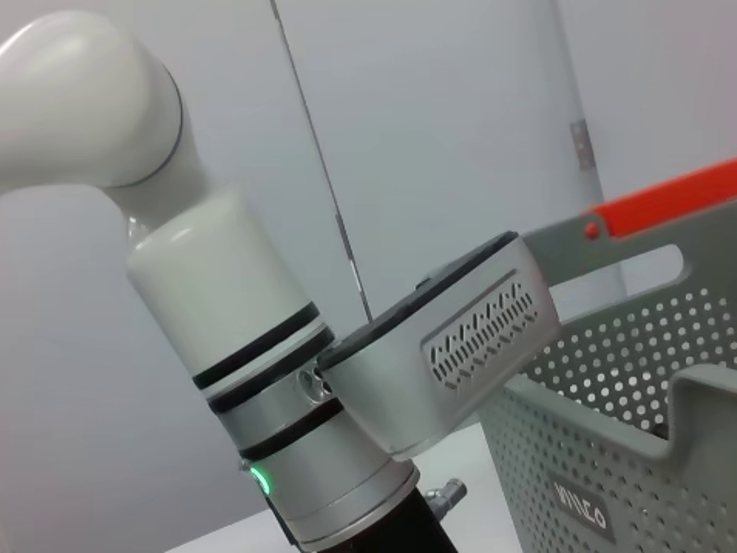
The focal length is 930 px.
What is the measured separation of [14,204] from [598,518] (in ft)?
1.995

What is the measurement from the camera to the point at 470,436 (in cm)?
80.8

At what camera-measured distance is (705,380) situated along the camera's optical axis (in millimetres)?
287

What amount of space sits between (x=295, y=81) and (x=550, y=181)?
25.8cm

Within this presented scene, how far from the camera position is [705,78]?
2.286 feet

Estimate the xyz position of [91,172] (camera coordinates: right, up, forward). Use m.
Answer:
(-0.109, 0.041, 0.369)

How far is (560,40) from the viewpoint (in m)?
0.878

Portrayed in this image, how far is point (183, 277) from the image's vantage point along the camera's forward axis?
37.1cm

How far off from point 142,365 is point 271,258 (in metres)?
0.511

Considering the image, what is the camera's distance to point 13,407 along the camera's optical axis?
85.1cm

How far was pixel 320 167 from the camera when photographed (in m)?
0.865

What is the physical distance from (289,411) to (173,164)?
111 millimetres

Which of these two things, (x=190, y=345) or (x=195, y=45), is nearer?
(x=190, y=345)

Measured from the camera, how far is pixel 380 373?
33.3 centimetres

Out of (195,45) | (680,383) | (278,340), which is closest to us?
(680,383)

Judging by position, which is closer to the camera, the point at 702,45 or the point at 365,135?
the point at 702,45

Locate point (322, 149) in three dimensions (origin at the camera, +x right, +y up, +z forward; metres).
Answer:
(-0.043, 0.117, 0.862)

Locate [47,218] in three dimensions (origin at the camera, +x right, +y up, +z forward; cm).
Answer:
(-28.6, 5.1, 83.0)

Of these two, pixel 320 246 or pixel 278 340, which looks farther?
pixel 320 246

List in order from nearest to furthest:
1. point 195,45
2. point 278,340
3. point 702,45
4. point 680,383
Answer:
point 680,383 < point 278,340 < point 702,45 < point 195,45

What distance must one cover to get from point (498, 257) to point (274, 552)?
0.426 meters

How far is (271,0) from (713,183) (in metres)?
0.416

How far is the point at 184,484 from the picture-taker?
34.89 inches
